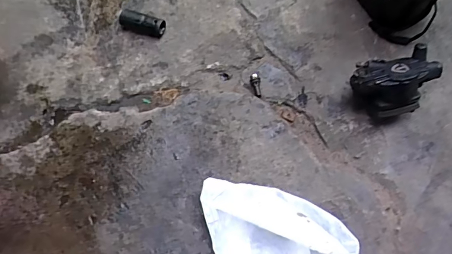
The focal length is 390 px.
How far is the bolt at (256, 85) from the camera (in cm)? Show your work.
Edge pixels: (256, 72), (258, 97)
Real size ≈ 3.3 cm
Size in the image = √((258 − 256)² + (97 − 72)²) = 25 px
Depth = focal length × real size ÷ size in the image = 390 × 3.3 ÷ 25 = 51.5 cm
